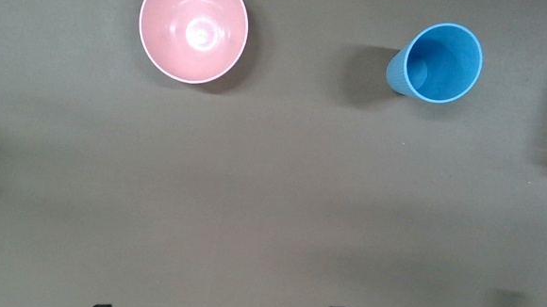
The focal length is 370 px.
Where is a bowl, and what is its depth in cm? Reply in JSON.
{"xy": [192, 16], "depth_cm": 48.3}
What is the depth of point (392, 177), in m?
0.52
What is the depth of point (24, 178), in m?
0.56
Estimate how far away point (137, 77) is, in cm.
51.6
